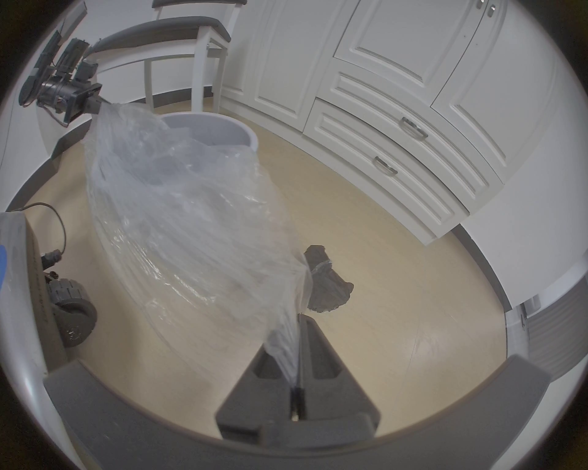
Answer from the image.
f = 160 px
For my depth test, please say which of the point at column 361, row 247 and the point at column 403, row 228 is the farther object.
point at column 403, row 228

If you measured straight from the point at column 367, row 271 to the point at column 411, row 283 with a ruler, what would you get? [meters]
0.209

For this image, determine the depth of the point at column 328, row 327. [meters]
0.319

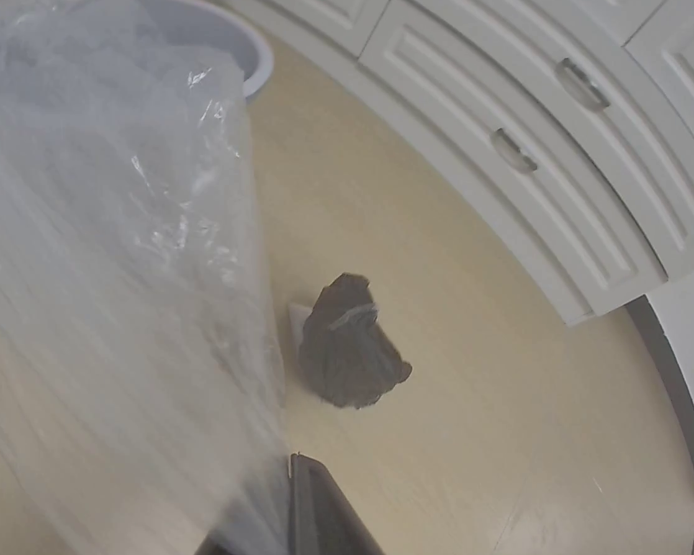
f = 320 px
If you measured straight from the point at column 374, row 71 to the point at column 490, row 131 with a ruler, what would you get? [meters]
0.294

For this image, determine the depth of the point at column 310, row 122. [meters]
0.609

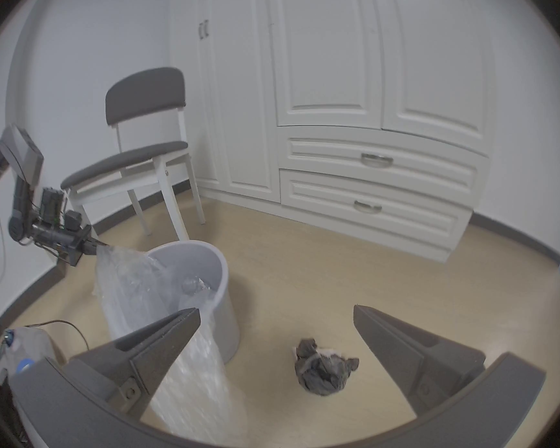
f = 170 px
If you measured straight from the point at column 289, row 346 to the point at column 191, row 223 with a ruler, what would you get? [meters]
0.793

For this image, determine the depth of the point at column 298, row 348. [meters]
0.247

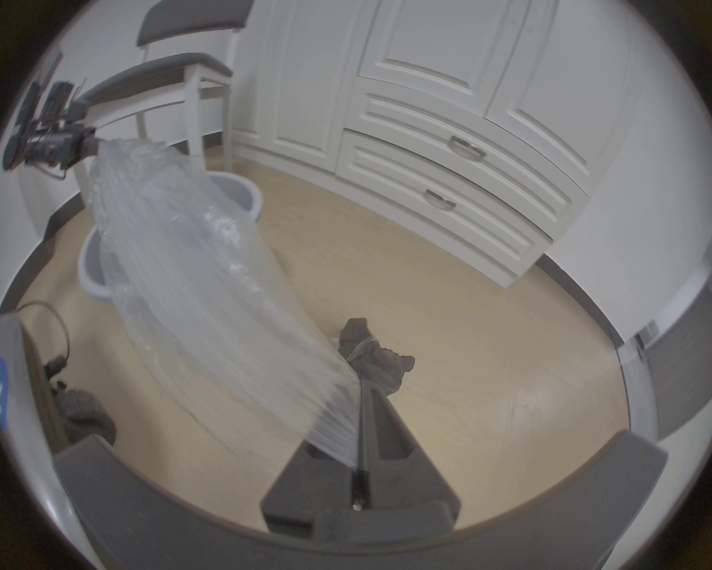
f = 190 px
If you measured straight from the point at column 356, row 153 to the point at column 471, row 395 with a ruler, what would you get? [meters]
0.788

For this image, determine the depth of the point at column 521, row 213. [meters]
0.450

